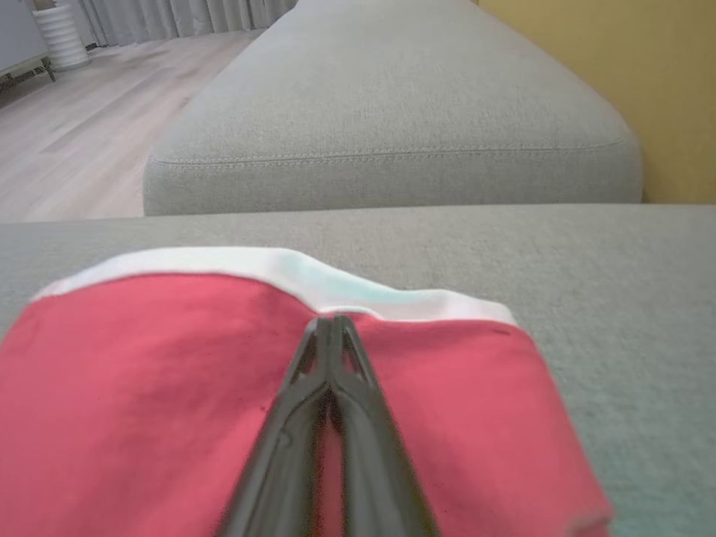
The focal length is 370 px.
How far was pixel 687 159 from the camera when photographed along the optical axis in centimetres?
39.8

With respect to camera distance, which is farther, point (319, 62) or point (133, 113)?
point (133, 113)

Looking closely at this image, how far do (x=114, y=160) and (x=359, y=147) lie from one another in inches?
47.97

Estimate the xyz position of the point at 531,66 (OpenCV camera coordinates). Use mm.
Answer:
(220, -258, 505)

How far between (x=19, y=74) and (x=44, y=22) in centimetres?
40.3

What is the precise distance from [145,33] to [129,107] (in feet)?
6.106

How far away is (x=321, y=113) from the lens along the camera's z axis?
0.409 m

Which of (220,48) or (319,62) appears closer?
(319,62)

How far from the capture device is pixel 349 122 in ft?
1.303

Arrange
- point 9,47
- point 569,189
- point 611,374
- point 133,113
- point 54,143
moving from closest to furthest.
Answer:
point 611,374
point 569,189
point 54,143
point 133,113
point 9,47

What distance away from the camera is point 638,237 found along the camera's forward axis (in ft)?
0.625

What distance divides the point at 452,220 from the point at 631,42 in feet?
1.443

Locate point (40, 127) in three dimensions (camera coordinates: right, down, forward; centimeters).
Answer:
(-142.4, -64.3, 155.2)

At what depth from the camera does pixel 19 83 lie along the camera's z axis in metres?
2.266

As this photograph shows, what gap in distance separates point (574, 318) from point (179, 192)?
1.283 ft

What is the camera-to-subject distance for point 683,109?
0.402m

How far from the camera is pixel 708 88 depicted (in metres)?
0.373

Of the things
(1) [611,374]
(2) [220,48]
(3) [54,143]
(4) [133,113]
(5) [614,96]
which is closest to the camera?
(1) [611,374]

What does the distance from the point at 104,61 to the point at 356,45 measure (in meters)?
2.857

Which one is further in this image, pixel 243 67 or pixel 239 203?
pixel 243 67

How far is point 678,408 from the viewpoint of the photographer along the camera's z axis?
11.4 centimetres

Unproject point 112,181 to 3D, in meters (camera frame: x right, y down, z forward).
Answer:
(-0.769, -0.275, 1.107)

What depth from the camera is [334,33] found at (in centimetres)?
67.1
